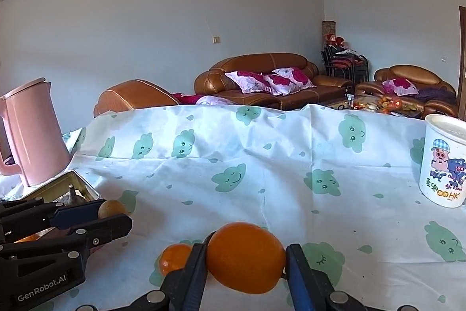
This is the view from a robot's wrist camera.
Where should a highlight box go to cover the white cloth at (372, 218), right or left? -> right
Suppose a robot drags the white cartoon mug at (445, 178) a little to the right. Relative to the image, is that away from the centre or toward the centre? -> away from the centre
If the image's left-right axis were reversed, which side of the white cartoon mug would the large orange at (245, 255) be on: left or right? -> right
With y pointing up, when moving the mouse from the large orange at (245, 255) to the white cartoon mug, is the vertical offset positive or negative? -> positive
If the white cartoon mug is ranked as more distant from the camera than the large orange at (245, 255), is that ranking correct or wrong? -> correct
